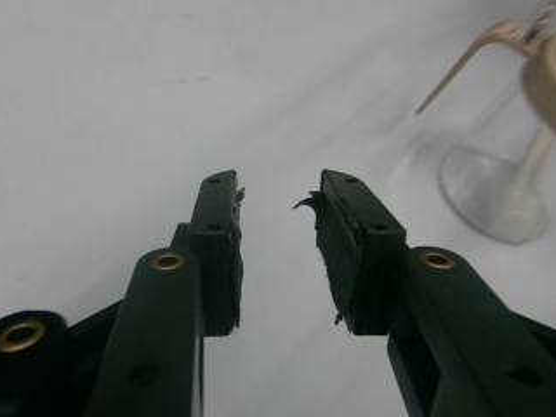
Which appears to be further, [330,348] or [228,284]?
[330,348]

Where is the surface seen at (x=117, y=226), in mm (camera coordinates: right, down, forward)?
(-85, 10, 192)

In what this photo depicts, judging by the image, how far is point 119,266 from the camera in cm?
18.2

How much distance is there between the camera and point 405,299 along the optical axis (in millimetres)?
75

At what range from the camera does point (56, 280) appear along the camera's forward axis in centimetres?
17.1

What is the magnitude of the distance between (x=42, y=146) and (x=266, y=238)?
13.9cm

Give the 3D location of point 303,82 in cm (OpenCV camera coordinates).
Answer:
(1.8, -9.3, 27.9)

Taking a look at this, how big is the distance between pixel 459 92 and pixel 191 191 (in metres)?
0.231

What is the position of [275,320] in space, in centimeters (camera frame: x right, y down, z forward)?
(-0.2, 5.5, 18.6)

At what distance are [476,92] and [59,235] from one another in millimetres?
320

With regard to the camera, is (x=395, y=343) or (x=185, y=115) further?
(x=185, y=115)

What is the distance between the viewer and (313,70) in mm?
288

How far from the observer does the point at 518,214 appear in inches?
9.80

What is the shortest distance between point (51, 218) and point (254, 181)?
0.370ft

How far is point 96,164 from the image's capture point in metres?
0.208

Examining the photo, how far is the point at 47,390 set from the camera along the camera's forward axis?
0.167ft

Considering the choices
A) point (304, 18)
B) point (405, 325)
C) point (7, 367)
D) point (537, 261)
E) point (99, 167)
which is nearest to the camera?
point (7, 367)

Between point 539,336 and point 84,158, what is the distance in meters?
0.216

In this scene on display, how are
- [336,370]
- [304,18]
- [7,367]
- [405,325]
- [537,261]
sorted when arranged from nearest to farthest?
[7,367] → [405,325] → [336,370] → [537,261] → [304,18]

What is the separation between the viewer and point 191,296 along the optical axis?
0.064 meters

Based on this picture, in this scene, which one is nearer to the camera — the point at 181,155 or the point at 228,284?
the point at 228,284

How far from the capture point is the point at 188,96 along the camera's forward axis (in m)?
0.250

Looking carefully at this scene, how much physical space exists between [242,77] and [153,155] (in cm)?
9.4
